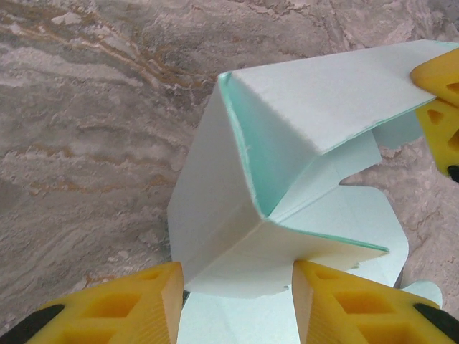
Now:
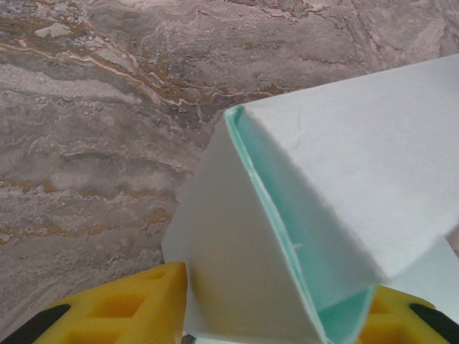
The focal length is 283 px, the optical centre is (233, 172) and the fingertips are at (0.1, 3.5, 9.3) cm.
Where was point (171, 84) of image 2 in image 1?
[168, 70]
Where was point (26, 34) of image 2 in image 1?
[44, 21]
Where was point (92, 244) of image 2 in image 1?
[104, 200]
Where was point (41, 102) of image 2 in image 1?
[59, 81]
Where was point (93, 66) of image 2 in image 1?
[101, 52]
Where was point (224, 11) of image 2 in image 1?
[214, 7]
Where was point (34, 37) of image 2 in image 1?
[50, 24]
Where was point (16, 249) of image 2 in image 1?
[44, 200]
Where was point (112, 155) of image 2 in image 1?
[119, 129]
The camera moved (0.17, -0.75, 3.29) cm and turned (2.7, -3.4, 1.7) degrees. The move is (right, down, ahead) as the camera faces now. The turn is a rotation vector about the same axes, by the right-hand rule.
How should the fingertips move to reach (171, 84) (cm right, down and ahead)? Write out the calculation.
Match in image 1: (168, 70)
Lens distortion: small
With the camera's turn undone = (168, 70) rotated by (-2.7, 3.4, -1.7) degrees = (184, 88)
Disparity in x = 184 − 171 = 13 px
Pixels from centre = 184 − 233 = -49 px
Depth = (focal length × move right − pixels from centre × move ahead) / disparity = (283 × 0.17 − (-49) × 3.29) / 13 = (48.11 − (-161.21)) / 13 = 209.32 / 13 = 16.1 cm
Right of the camera = (x − centre x) × depth / focal length = (171 − 233) × 16.1 / 283 = -3.5 cm
Down from the camera = (y − centre y) × depth / focal length = (84 − 172) × 16.1 / 283 = -5.0 cm
Offset = (right, down, depth) − fingertips = (-3.5, -5.0, 16.1) − (0.1, 3.5, 9.3) = (-3.6, -8.5, 6.8) cm
Would closing now pinch that exact spot? no
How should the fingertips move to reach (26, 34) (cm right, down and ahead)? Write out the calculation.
Match in image 1: (44, 21)
Lens distortion: small
With the camera's turn undone = (44, 21) rotated by (-2.7, 3.4, -1.7) degrees = (67, 48)
Disparity in x = 67 − 26 = 41 px
Pixels from centre = 67 − 233 = -166 px
Depth = (focal length × move right − pixels from centre × move ahead) / disparity = (283 × 0.17 − (-166) × 3.29) / 41 = (48.11 − (-546.14)) / 41 = 594.25 / 41 = 14.5 cm
Right of the camera ≈ -10.7 cm
Down from the camera ≈ -7.2 cm
Offset = (right, down, depth) − fingertips = (-10.7, -7.2, 14.5) − (0.1, 3.5, 9.3) = (-10.8, -10.7, 5.2) cm
Would closing now pinch that exact spot? no
